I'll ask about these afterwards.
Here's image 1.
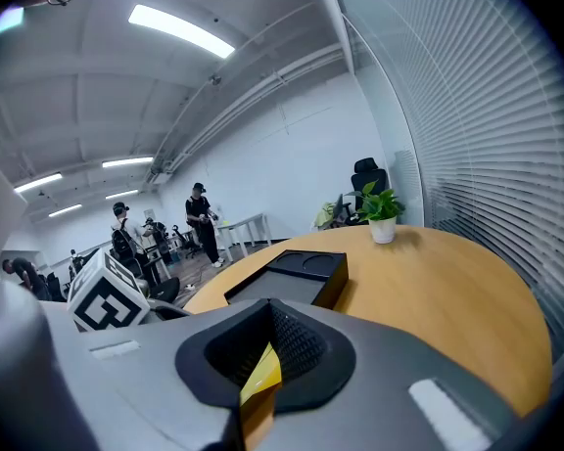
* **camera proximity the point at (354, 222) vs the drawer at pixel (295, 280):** drawer at pixel (295, 280)
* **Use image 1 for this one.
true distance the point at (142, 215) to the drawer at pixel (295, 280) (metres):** 7.36
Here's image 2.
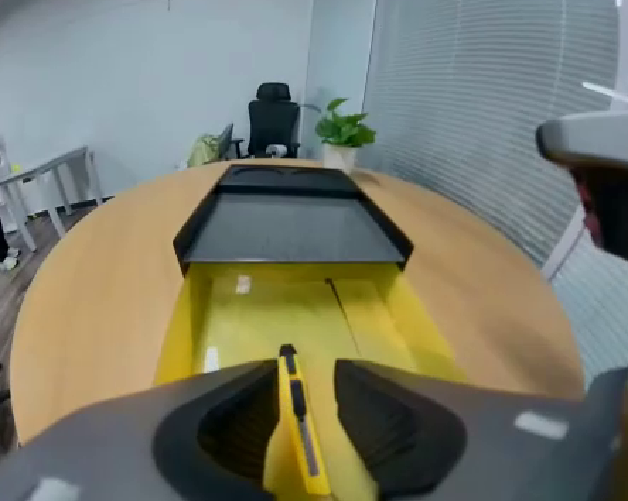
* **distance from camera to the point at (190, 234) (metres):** 0.17
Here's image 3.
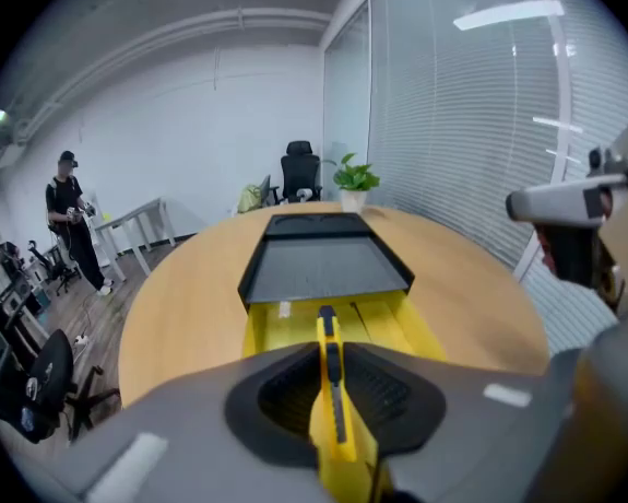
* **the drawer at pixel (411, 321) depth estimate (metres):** 0.17
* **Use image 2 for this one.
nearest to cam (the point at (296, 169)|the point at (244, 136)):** point at (296, 169)
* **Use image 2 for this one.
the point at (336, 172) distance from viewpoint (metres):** 0.37
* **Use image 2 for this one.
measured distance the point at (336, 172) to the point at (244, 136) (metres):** 2.18
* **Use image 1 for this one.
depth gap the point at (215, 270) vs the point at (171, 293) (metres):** 1.45
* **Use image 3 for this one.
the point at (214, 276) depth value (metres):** 0.31
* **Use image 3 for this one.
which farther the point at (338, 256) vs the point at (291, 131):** point at (291, 131)
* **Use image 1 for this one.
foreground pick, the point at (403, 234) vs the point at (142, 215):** point at (403, 234)
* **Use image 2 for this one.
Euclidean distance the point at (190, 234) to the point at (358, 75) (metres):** 1.37
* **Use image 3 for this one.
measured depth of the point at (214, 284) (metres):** 0.29
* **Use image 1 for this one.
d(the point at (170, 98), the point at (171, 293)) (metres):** 3.76
